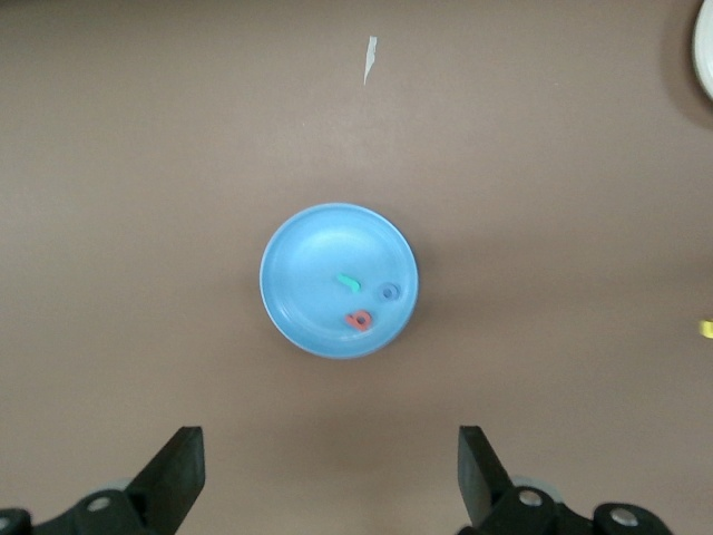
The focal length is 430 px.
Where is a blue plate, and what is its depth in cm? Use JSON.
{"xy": [338, 270], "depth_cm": 55.8}
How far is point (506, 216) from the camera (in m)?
0.544
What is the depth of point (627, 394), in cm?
58.6
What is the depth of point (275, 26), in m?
0.506
